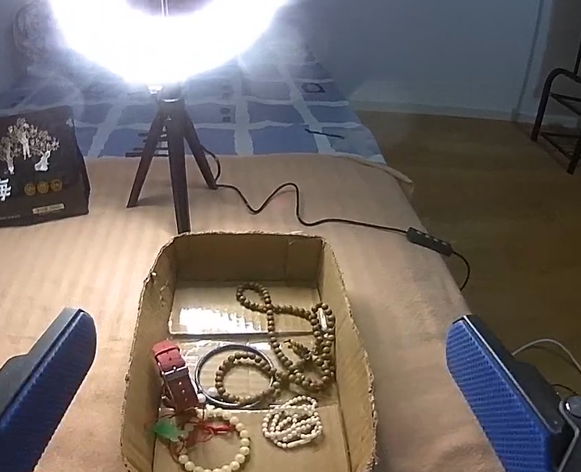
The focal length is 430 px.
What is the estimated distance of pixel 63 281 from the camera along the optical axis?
444 mm

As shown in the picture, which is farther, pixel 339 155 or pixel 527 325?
pixel 527 325

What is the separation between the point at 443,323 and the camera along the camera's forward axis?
445mm

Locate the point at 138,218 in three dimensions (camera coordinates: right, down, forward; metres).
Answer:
(-0.209, -0.022, 0.560)

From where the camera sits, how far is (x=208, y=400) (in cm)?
34.7

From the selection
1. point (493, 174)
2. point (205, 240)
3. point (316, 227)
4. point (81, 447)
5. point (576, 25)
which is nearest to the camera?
point (81, 447)

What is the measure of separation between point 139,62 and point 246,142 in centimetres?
36.6

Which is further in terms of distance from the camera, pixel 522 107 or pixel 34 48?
pixel 522 107

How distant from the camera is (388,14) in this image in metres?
1.63

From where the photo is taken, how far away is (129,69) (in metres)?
0.44

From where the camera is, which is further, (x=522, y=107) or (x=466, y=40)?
(x=522, y=107)

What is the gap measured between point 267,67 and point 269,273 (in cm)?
96.7

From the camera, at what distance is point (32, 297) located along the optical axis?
41.7 centimetres

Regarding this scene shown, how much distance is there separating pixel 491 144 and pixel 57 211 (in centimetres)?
173.2

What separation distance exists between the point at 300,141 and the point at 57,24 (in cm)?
84.9

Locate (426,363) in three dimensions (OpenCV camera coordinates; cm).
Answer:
(13.7, 13.0, 39.9)

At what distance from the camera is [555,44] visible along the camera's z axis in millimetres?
1717

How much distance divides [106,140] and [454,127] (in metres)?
1.58

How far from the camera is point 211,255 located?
0.45 meters

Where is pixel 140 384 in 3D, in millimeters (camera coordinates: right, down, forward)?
(-117, 122, 310)

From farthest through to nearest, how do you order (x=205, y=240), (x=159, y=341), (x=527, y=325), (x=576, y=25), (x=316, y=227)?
(x=576, y=25)
(x=527, y=325)
(x=316, y=227)
(x=205, y=240)
(x=159, y=341)

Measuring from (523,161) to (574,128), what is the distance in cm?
78.0

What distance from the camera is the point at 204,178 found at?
24.53 inches
